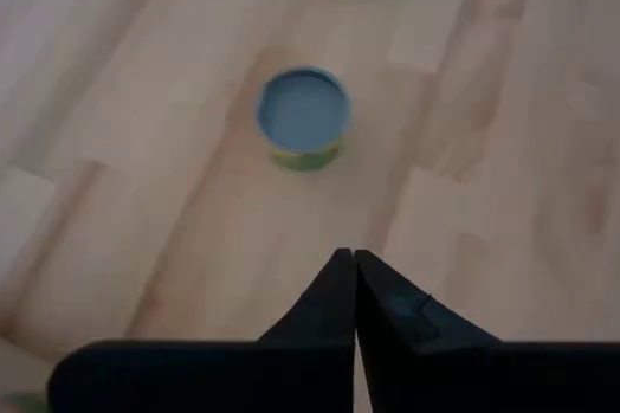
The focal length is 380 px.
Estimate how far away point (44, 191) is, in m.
0.28
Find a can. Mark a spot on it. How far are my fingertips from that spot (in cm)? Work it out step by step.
Where the fingertips would meet: at (357, 270), depth ~ 11.0 cm
Can: at (304, 103), depth ~ 26.5 cm
Ahead = object depth - fingertip depth = 26.5 - 11.0 = 15.5 cm
Right of the fingertips ~ -2.2 cm
Down from the fingertips ~ -8.8 cm
Total distance = sqrt(ahead**2 + right**2 + down**2) = sqrt(15.5**2 + (-2.2)**2 + (-8.8)**2) = 18.0 cm
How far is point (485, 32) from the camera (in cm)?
31.4
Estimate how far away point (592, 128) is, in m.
0.29
